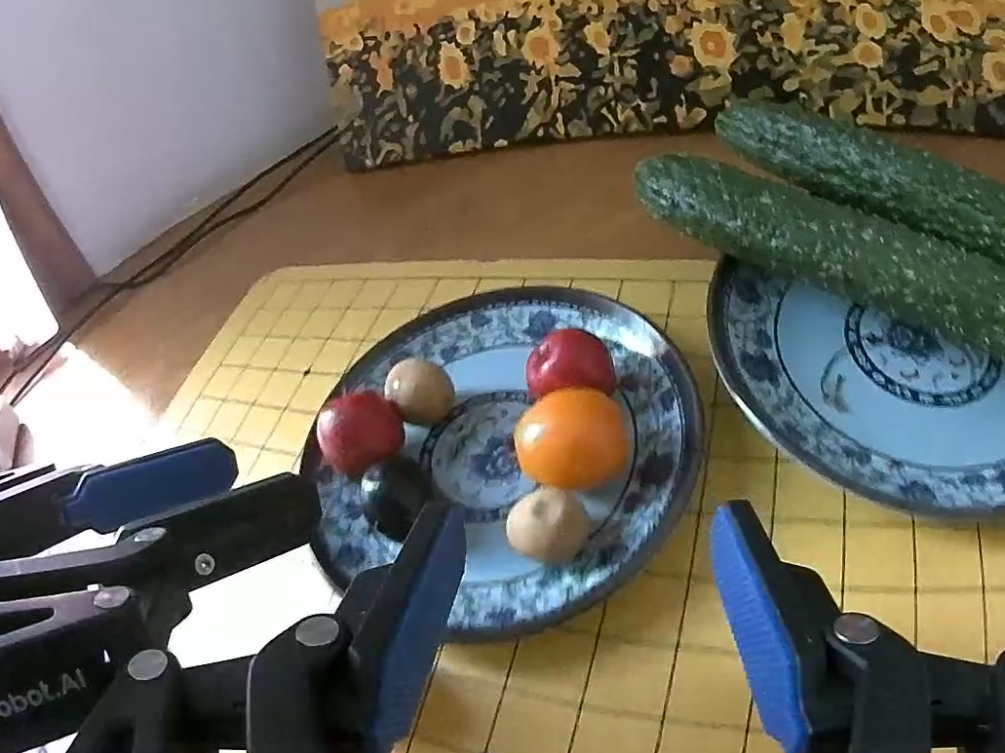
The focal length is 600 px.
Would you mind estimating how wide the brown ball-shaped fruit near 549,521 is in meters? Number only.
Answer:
0.024
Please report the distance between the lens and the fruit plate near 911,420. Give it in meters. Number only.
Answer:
0.186
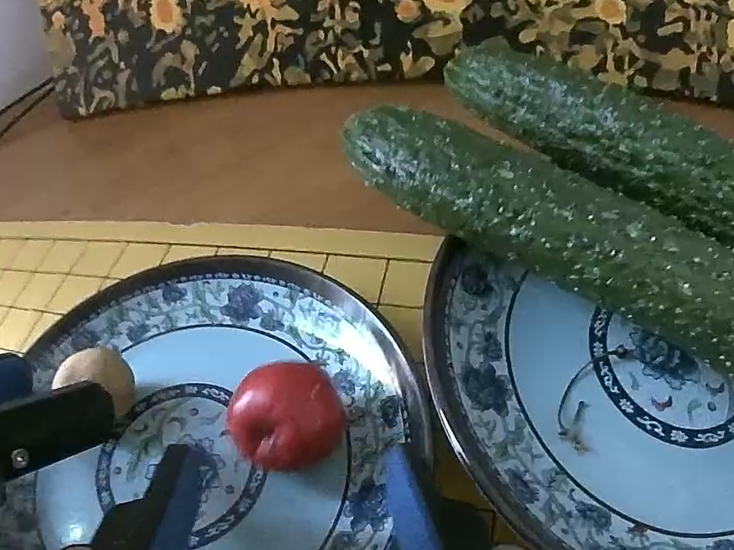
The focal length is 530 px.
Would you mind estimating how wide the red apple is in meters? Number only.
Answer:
0.030
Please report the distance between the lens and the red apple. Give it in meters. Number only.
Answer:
0.134
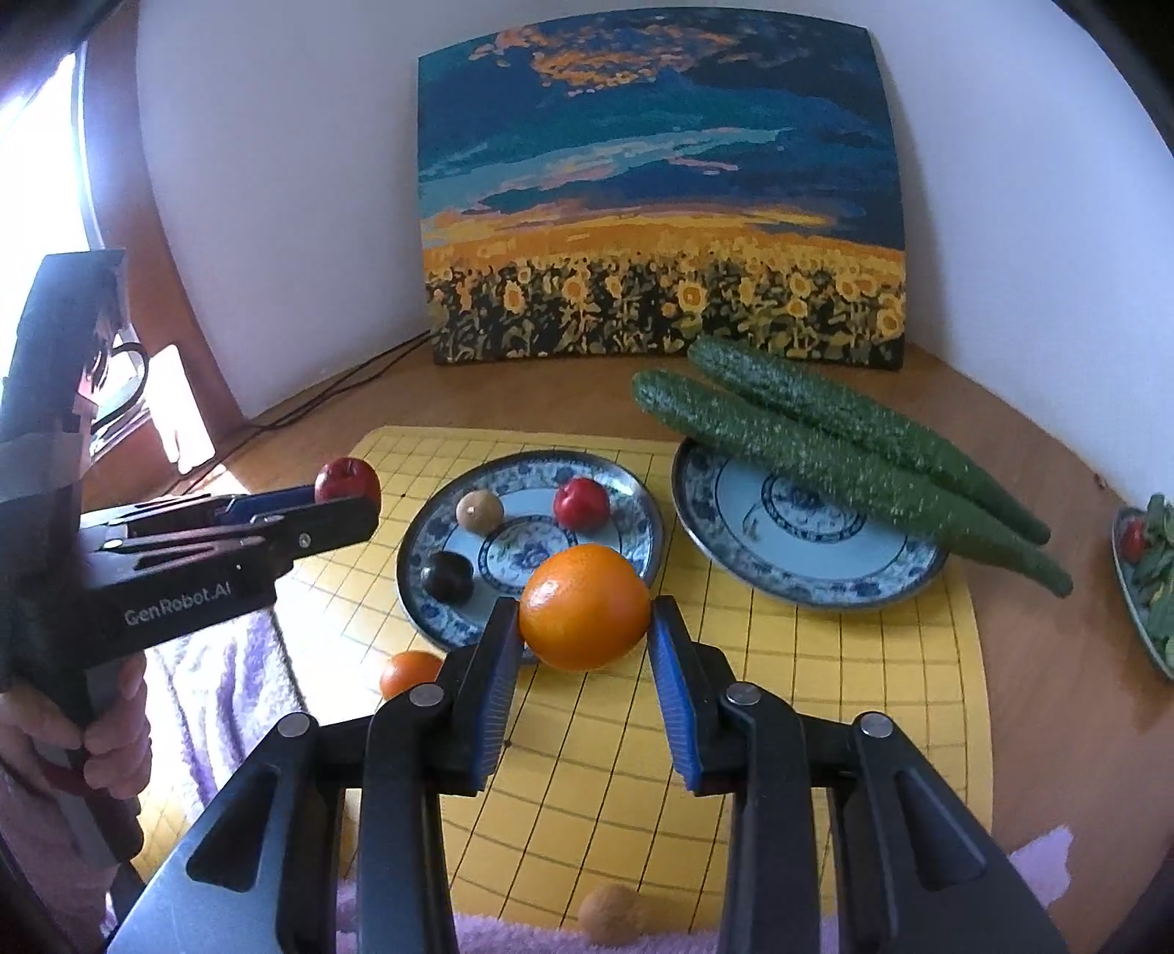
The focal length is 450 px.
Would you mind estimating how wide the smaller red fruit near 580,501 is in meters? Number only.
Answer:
0.030
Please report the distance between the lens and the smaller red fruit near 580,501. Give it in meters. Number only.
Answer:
0.233
